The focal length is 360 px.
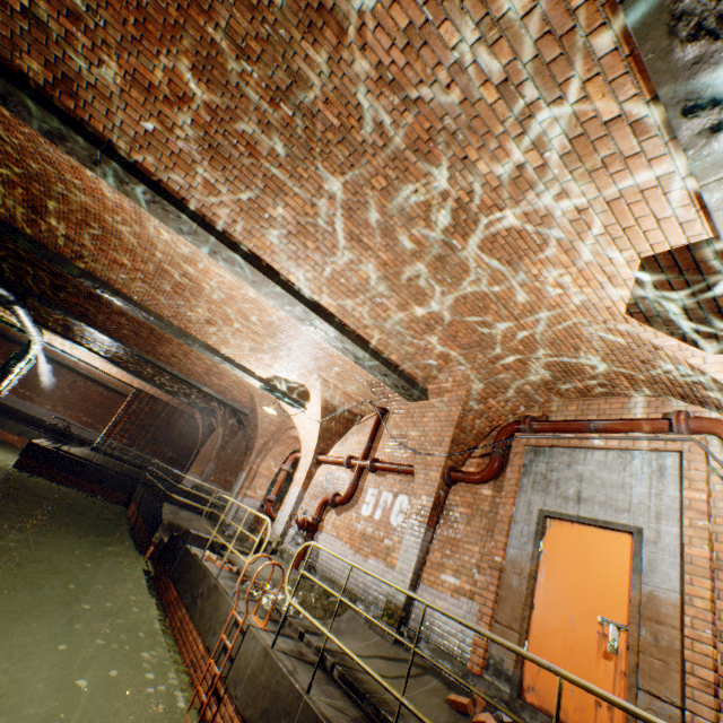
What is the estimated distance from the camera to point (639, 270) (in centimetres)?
335

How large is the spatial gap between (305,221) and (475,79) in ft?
8.21

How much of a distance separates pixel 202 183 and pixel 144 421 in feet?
67.6

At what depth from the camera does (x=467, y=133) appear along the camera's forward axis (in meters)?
3.01

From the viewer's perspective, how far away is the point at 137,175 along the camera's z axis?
450 centimetres

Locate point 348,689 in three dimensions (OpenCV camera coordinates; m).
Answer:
(-0.16, 4.00, 4.41)

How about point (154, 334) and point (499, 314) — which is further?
point (154, 334)

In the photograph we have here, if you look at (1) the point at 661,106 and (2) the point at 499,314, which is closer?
(1) the point at 661,106

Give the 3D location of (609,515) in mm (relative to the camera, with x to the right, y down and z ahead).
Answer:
(3143, 1955, 4582)

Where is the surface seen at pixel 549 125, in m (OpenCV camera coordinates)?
(1.38, -1.72, 2.65)

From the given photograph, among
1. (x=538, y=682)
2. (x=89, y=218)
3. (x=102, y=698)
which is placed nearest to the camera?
(x=538, y=682)

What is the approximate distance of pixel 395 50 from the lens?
271 centimetres

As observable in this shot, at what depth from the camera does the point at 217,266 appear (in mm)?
6176

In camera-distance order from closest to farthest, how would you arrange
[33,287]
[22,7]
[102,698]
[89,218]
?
[22,7], [89,218], [102,698], [33,287]

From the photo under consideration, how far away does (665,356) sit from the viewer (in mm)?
4051

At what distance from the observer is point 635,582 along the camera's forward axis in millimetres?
4031

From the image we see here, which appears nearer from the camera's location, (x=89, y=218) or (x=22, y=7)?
(x=22, y=7)

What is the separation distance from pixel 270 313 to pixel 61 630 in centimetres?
1390

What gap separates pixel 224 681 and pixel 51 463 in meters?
17.3

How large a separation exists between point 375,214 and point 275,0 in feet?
6.40

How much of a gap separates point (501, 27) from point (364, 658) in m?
7.10

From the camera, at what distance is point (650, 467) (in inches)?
179

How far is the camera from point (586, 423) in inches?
210
